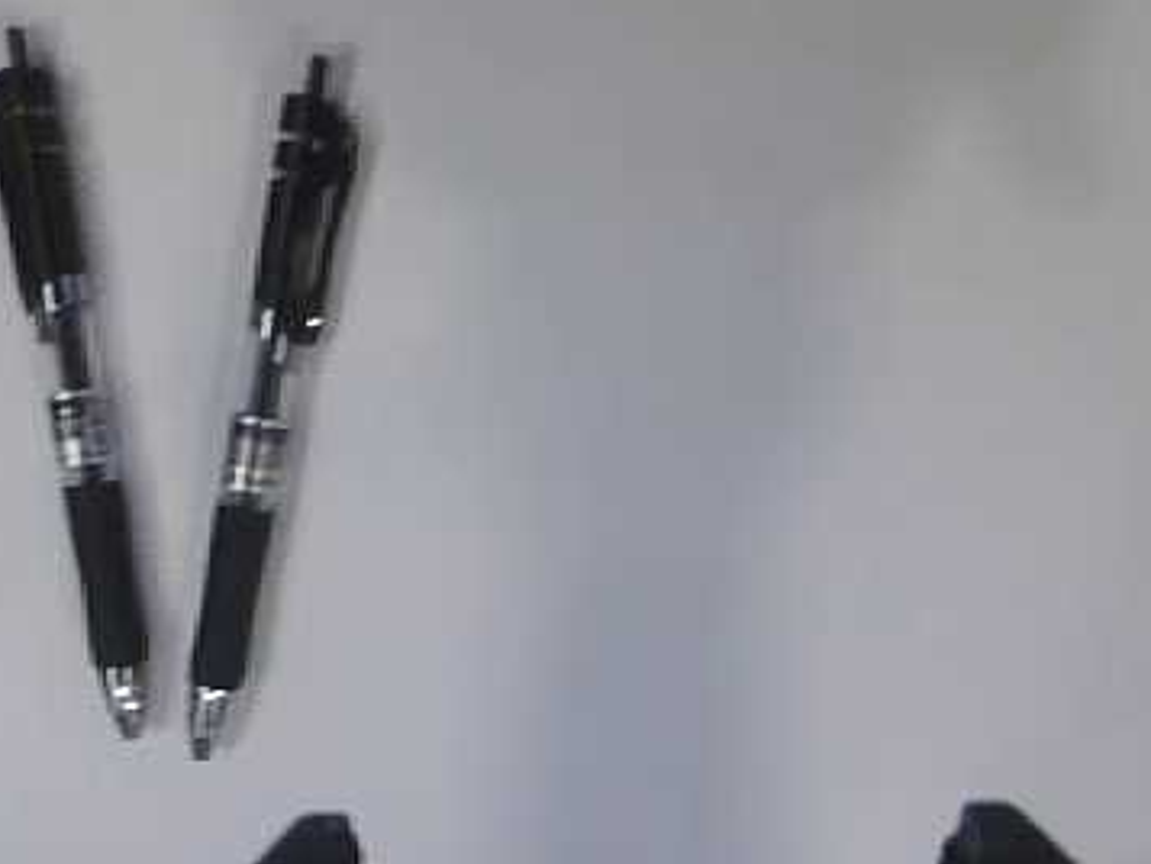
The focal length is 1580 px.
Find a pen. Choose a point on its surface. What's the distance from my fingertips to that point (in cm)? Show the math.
Where the fingertips would meet: at (640, 855), depth ≈ 12.1 cm
Pen: at (314, 146), depth ≈ 31.6 cm
Ahead = object depth - fingertip depth = 31.6 - 12.1 = 19.5 cm
Right of the fingertips ≈ -6.7 cm
Down from the fingertips ≈ -10.1 cm
Straight-line distance = sqrt(ahead^2 + right^2 + down^2) = sqrt(19.5^2 + (-6.7)^2 + (-10.1)^2) = 23.0 cm
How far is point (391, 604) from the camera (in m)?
0.330
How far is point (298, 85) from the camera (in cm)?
32.4
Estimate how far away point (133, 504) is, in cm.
33.2
